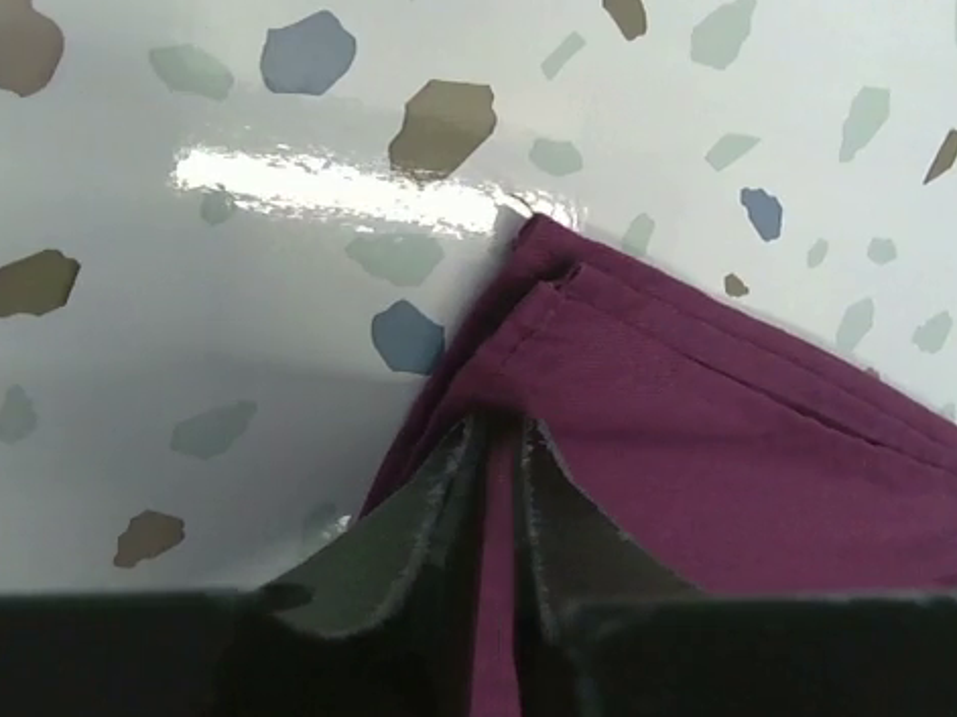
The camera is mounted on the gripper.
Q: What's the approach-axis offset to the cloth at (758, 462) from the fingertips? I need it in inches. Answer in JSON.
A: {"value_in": 0.6}
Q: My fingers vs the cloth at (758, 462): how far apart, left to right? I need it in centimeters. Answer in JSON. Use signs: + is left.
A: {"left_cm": -6.0}
